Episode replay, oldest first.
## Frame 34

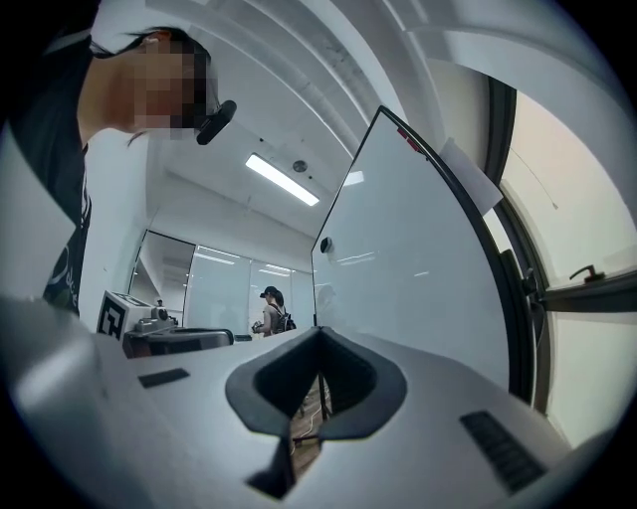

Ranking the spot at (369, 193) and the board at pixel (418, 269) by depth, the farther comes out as the spot at (369, 193).
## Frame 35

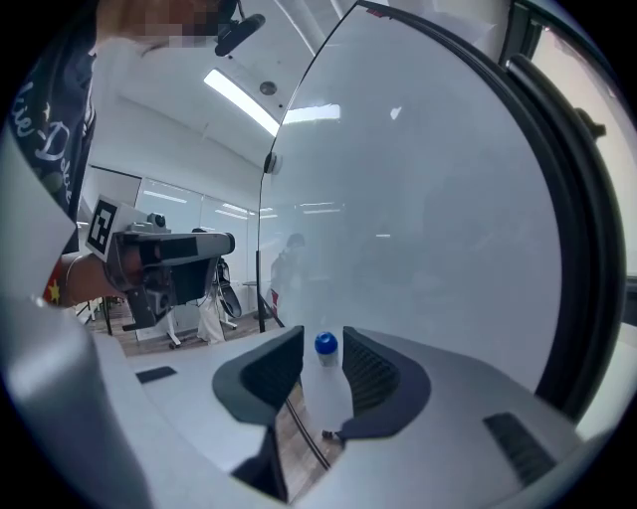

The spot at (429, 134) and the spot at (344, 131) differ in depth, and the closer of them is the spot at (429, 134).
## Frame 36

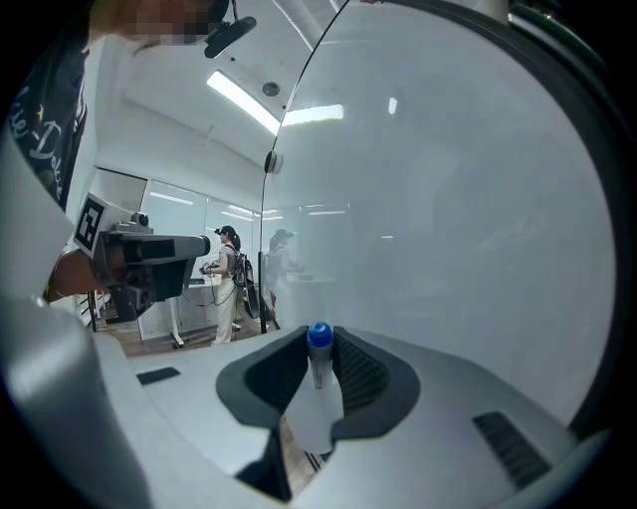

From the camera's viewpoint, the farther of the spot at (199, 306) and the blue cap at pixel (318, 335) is the spot at (199, 306).
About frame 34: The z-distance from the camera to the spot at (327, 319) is 0.92 m.
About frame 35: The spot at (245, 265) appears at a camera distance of 3.05 m.
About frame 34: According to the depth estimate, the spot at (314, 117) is 1.58 m from the camera.
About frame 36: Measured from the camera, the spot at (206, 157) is 2.04 m away.
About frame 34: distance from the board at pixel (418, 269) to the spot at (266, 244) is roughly 3.25 m
